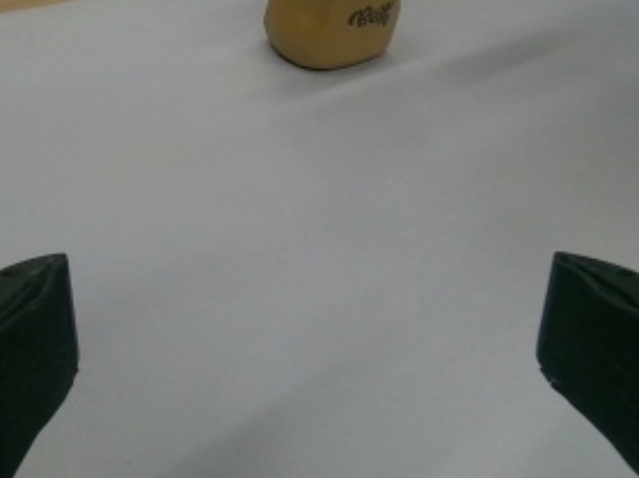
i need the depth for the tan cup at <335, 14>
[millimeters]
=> 288 mm
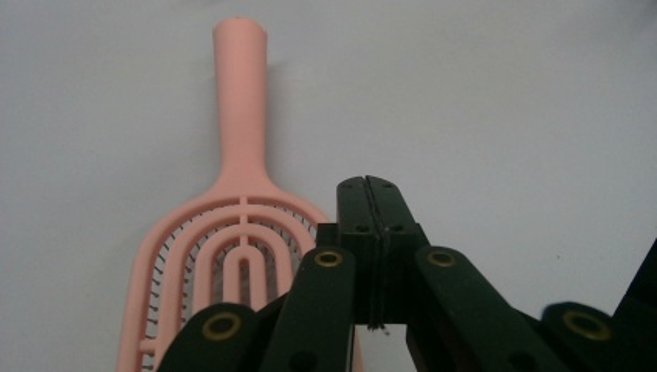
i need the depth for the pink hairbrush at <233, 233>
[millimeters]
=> 130 mm
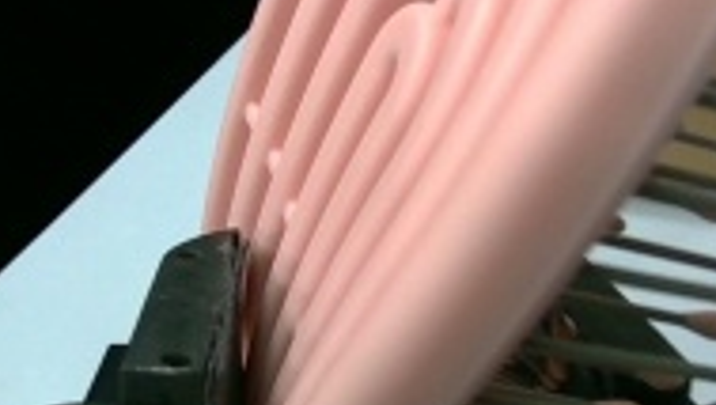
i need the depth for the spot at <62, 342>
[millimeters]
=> 419 mm
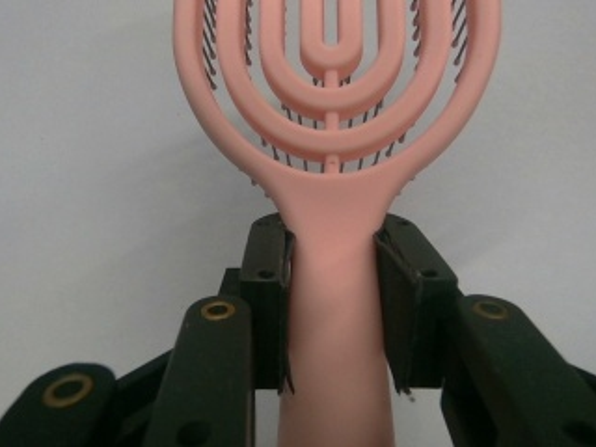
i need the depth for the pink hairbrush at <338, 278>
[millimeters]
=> 79 mm
